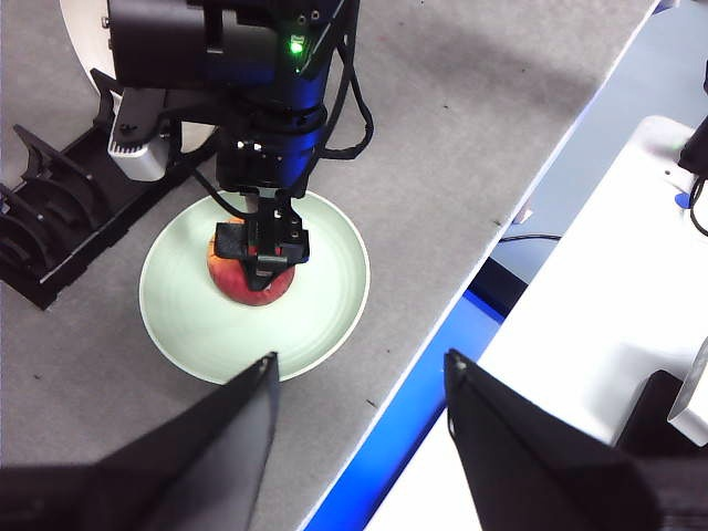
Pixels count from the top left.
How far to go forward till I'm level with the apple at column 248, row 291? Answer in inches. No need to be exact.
11
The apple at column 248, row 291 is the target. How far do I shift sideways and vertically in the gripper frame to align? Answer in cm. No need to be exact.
left 9, down 9
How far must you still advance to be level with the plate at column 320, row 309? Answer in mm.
303
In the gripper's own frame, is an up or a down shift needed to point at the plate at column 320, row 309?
down
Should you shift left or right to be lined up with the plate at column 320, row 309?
left
